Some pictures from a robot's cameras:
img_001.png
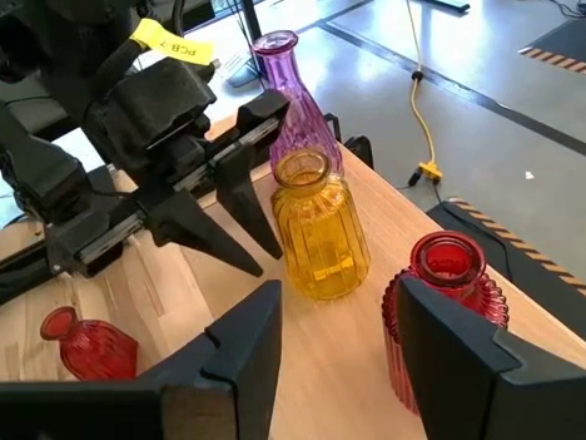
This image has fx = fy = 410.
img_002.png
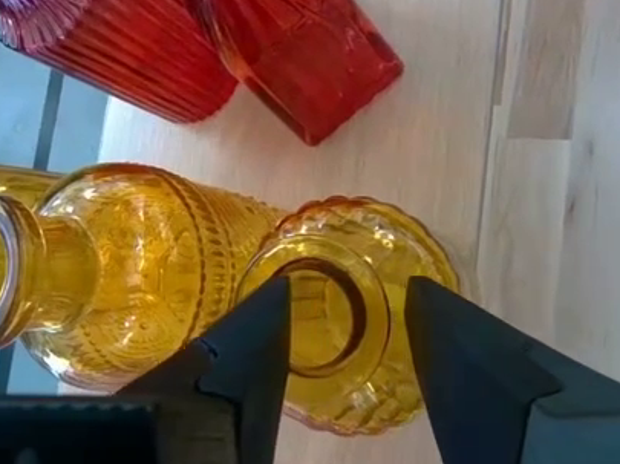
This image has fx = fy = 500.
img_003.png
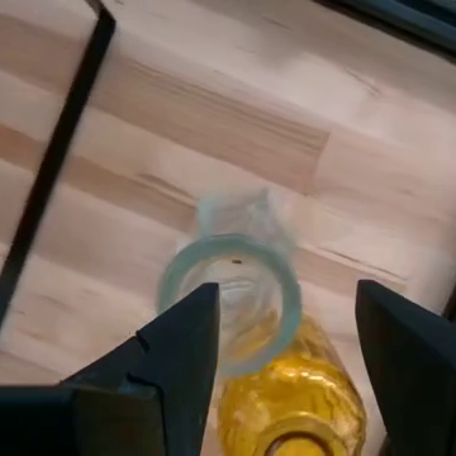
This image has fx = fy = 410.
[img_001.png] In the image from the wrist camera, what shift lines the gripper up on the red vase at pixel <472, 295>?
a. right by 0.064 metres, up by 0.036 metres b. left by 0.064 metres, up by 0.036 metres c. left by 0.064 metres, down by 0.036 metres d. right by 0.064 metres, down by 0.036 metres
d. right by 0.064 metres, down by 0.036 metres
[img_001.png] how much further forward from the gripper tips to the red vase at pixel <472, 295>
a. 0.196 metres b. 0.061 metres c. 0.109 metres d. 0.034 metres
b. 0.061 metres
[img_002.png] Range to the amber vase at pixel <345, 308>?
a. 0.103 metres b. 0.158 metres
a. 0.103 metres
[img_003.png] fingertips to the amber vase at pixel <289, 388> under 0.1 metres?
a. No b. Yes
b. Yes
